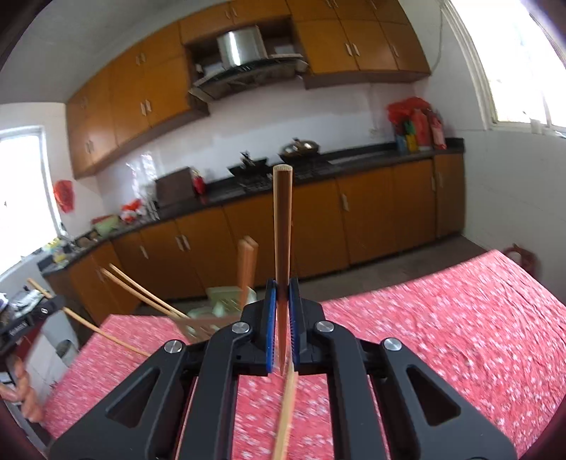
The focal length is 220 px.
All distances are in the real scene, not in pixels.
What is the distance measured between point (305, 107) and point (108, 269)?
220.1cm

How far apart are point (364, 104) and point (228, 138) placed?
1.281 m

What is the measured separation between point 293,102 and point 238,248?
1313 mm

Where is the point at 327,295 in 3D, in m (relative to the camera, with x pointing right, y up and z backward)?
(0.299, -0.440, -1.406)

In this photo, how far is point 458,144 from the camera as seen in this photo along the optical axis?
1249 millimetres

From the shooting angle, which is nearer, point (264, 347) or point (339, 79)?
point (264, 347)

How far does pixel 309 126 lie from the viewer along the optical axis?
68.75 inches

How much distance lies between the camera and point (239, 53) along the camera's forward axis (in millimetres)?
1257

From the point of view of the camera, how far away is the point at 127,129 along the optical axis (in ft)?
4.498

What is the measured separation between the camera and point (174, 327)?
46.3cm

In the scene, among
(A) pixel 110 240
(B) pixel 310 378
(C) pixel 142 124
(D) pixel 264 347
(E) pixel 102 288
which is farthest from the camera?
(A) pixel 110 240

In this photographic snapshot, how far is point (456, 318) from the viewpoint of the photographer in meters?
0.285

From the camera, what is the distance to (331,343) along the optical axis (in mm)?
63

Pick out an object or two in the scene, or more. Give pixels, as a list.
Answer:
- holder (219, 311)

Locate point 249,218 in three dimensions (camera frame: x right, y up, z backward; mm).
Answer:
(-220, 79, -1429)

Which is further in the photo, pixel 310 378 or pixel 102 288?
pixel 102 288

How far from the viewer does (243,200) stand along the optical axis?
1.390 metres

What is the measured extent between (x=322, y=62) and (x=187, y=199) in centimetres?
162.3
